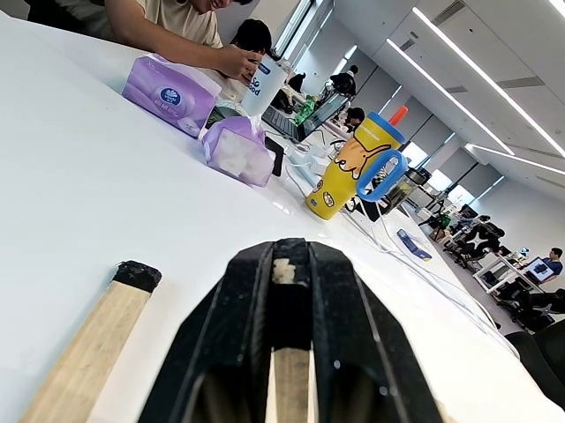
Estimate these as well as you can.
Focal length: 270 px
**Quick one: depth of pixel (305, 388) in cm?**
7.7

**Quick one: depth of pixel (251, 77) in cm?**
83.1

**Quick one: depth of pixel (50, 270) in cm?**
15.6

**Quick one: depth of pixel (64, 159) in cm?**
22.8

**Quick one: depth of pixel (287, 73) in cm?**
78.5

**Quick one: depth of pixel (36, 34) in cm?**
36.8

